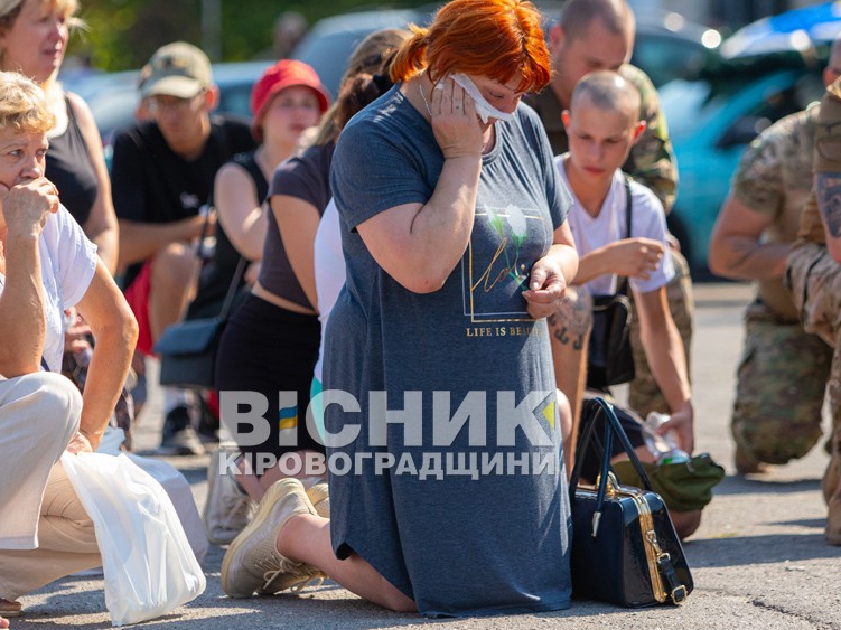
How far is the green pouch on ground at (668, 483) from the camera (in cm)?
1175.0
